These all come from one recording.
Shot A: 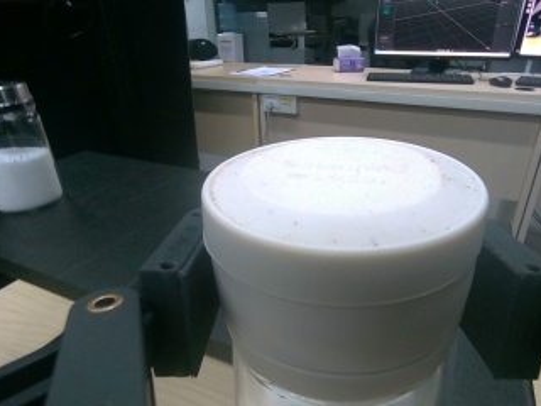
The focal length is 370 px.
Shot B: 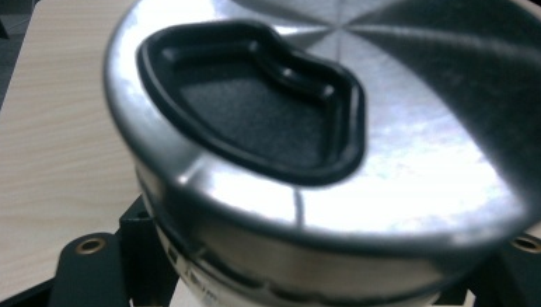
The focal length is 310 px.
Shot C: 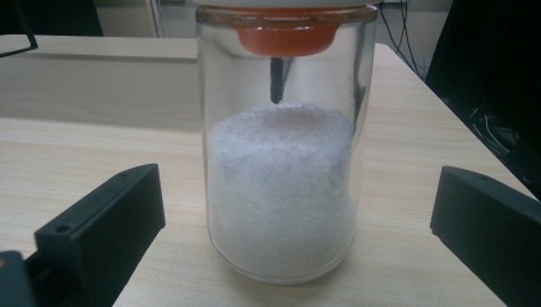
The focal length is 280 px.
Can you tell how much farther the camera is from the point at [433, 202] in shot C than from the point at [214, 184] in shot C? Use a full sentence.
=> The extra depth of the point at [433, 202] in shot C over the point at [214, 184] in shot C is 0.2 feet.
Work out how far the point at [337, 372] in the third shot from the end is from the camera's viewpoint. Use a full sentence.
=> The point at [337, 372] in the third shot from the end lies at roughly 0.2 feet from the camera.
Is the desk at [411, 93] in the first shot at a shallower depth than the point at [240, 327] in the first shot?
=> no
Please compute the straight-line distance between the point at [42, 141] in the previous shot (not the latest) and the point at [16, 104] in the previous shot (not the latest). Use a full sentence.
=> Measured point to point, the point at [42, 141] in the previous shot (not the latest) and the point at [16, 104] in the previous shot (not the latest) are 0.2 feet apart.
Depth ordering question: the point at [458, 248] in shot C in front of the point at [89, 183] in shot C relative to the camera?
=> yes
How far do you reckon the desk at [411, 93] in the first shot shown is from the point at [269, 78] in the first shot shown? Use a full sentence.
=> Going straight from the desk at [411, 93] in the first shot shown to the point at [269, 78] in the first shot shown covers 1.9 feet.
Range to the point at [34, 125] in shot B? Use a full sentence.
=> The depth of the point at [34, 125] in shot B is 0.9 feet.
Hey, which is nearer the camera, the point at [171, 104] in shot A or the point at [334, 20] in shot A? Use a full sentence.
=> Comparing the point at [171, 104] in shot A with the point at [334, 20] in shot A, the nearer to the camera is the point at [171, 104] in shot A.
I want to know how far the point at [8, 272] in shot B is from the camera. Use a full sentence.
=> The z-distance from the camera to the point at [8, 272] in shot B is 0.7 feet.
